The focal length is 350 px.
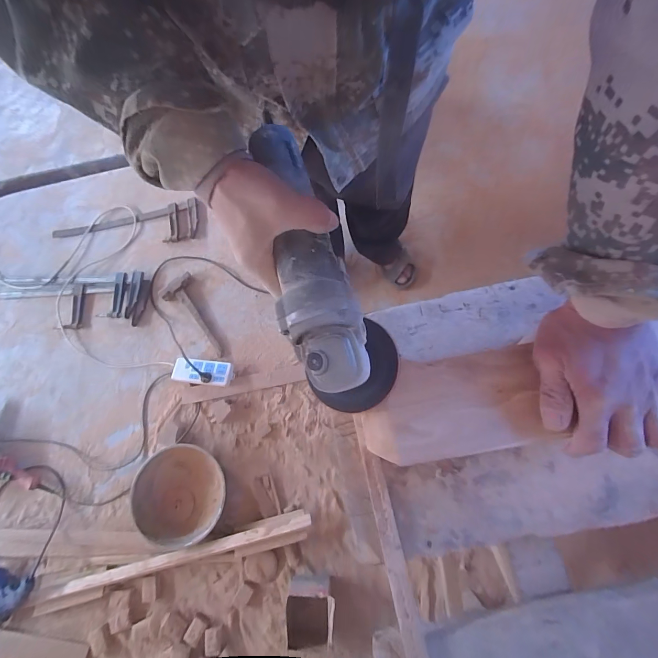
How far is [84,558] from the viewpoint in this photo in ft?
3.50

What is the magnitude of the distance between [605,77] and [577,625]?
0.53 meters

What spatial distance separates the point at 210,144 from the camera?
26.8cm

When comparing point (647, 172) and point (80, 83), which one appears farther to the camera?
point (80, 83)

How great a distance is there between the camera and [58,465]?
1141mm

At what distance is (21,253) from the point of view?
1332 millimetres

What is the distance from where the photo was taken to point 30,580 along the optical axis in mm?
1003

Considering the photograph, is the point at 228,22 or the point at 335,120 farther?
the point at 335,120

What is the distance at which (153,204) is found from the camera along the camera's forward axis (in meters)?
1.33

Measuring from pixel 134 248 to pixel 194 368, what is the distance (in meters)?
0.56

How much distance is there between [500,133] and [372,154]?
1.14m

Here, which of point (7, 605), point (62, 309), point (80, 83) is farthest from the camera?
point (62, 309)

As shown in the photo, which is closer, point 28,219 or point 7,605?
point 7,605

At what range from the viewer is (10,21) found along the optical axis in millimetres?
241

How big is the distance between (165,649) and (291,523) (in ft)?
1.51

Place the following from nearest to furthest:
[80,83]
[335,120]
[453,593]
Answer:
[80,83], [335,120], [453,593]

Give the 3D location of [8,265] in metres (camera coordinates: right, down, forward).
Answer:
(-1.233, -0.250, 1.333)

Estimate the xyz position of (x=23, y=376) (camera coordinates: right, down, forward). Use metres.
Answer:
(-1.062, 0.161, 1.224)

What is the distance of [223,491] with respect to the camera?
1.04 metres

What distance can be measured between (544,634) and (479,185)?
1195mm

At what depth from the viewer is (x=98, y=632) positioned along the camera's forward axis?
100.0cm

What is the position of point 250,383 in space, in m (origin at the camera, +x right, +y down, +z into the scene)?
(-0.257, 0.175, 1.151)

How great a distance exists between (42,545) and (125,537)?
24.7 cm
